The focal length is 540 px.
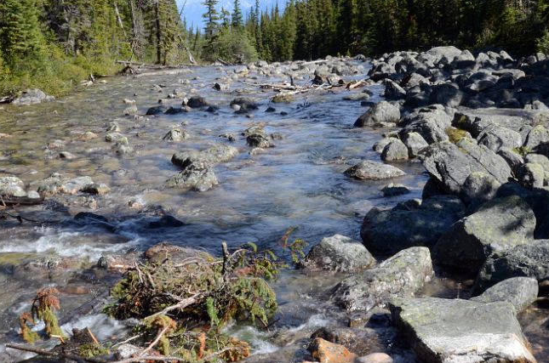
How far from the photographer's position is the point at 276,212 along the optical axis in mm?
10649

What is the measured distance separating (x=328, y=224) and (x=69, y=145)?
34.8 feet

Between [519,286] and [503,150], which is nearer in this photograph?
[519,286]

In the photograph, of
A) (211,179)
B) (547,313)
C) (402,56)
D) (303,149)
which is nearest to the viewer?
(547,313)

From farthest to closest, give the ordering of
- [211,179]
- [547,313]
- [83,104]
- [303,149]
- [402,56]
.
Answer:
1. [402,56]
2. [83,104]
3. [303,149]
4. [211,179]
5. [547,313]

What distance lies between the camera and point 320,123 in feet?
67.8

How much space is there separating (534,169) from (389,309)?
532 cm

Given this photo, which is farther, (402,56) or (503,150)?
(402,56)

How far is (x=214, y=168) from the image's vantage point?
14.0 metres

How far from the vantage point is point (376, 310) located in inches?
258

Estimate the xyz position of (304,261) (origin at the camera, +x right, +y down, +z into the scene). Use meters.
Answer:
(0.43, 1.14, 8.02)

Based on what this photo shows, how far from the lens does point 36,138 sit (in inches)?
716

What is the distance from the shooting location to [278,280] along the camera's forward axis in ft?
24.9

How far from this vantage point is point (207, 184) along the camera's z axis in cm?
1236

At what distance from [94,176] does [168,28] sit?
5167 cm

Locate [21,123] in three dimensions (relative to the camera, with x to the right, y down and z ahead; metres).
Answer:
(-10.12, -2.34, 21.38)

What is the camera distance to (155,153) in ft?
53.0

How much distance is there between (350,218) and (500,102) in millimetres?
12716

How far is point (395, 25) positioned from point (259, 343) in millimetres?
67032

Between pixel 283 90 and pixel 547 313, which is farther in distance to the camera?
pixel 283 90

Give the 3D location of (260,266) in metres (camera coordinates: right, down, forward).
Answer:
(-0.17, 1.04, 6.84)

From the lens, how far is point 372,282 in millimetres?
6972

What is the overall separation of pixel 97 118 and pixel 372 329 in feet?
63.1
